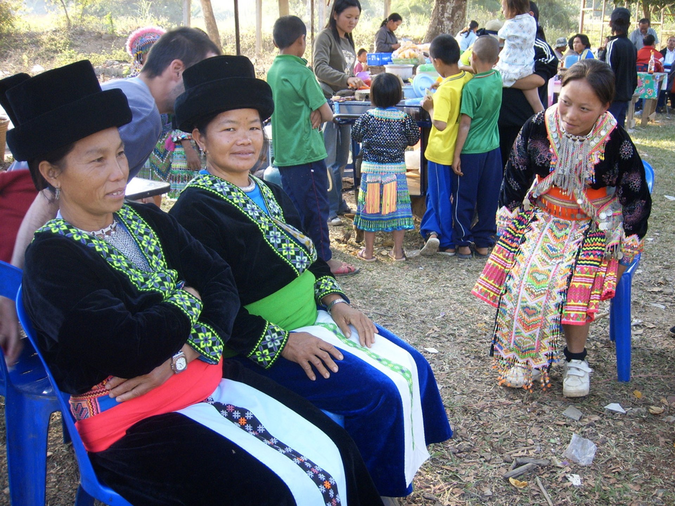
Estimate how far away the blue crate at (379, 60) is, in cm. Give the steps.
Opposite edges: (366, 59), (392, 59)
Real size ≈ 34.0 cm
Apparent size = 392 - 366 = 26 px
Focal length ≈ 570 px
Distance from the camera = focal length × real size / apparent size = 570 × 34.0 / 26 = 745.4 cm
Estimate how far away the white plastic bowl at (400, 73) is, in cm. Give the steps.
Opposite edges: (385, 71), (413, 72)
Real size ≈ 33.5 cm
Apparent size = √((413 - 385)² + (72 - 71)²) = 28 px
Distance from the camera = focal length × real size / apparent size = 570 × 33.5 / 28 = 682.0 cm
